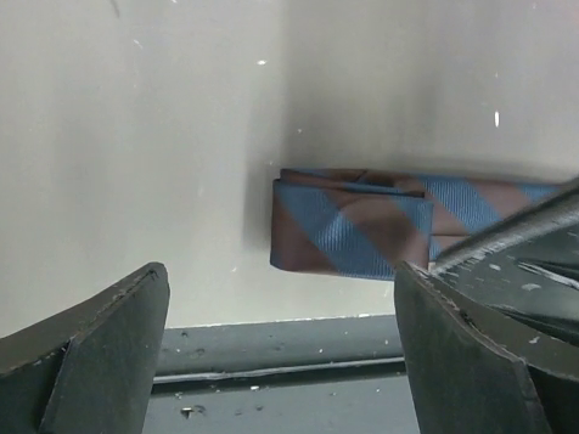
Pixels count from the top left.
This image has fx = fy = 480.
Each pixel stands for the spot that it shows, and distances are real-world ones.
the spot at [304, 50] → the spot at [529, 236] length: 14.8 centimeters
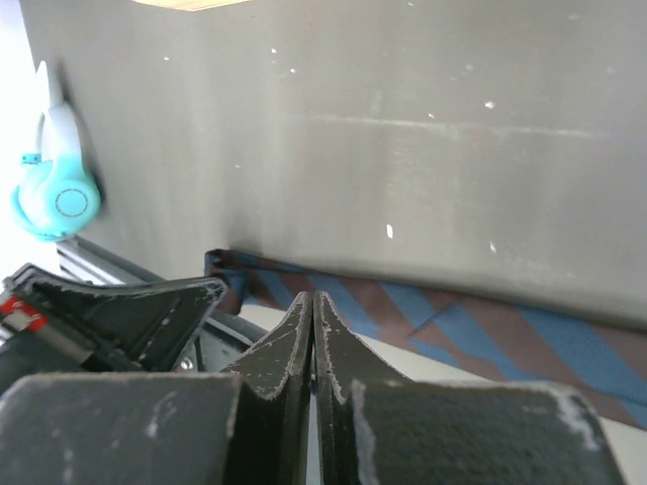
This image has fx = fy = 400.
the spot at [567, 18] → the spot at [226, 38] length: 22.0 centimeters
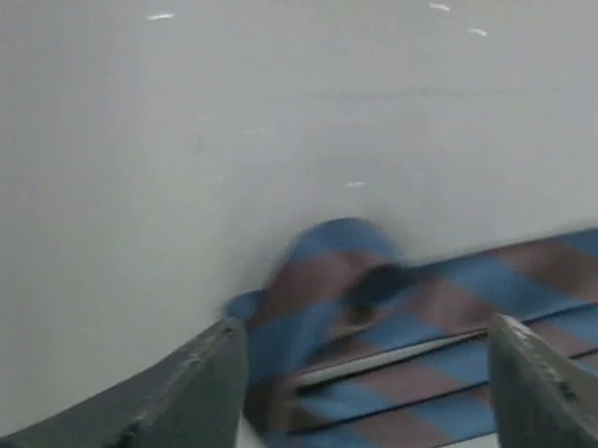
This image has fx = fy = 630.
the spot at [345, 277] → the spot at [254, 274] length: 5.6 centimeters
